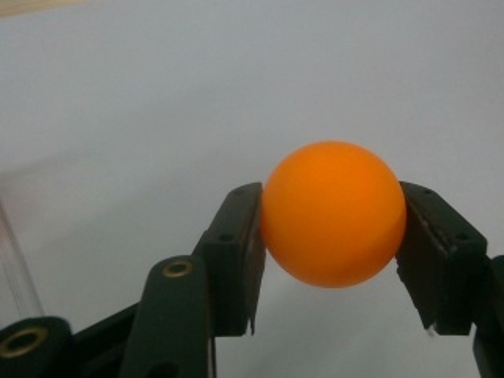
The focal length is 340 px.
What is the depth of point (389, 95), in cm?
26.5
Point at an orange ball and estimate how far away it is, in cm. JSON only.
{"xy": [334, 210], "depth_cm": 6.9}
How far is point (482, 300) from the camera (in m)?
0.067
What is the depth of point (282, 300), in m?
0.177
